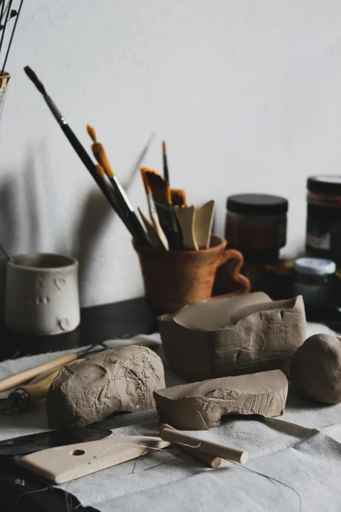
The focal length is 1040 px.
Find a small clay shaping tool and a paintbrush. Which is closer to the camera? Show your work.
Small clay shaping tool: pixel (87, 456), depth ≈ 87.3 cm
Paintbrush: pixel (80, 150), depth ≈ 116.6 cm
Compare the depths: 87.3 < 116.6
Answer: small clay shaping tool
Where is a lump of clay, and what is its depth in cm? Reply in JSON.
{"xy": [233, 336], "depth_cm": 103.1}
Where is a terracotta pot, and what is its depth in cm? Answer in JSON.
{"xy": [187, 274], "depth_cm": 119.8}
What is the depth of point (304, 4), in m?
1.431
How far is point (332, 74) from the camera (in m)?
1.510
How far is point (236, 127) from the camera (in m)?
1.401
